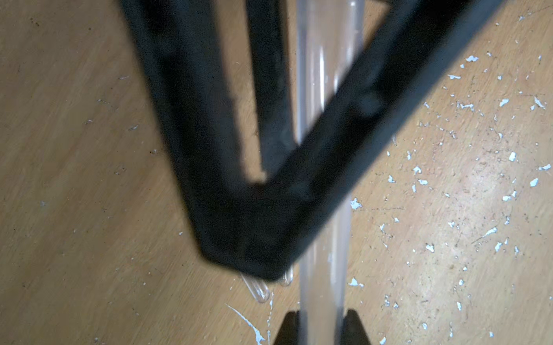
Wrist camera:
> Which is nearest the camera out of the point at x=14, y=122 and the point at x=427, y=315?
point at x=427, y=315
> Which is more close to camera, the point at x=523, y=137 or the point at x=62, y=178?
point at x=523, y=137
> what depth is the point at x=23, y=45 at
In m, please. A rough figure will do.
0.32
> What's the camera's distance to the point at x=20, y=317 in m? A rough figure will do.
0.29
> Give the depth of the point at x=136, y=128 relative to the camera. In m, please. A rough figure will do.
0.29
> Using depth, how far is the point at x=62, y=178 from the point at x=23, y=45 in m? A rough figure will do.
0.14
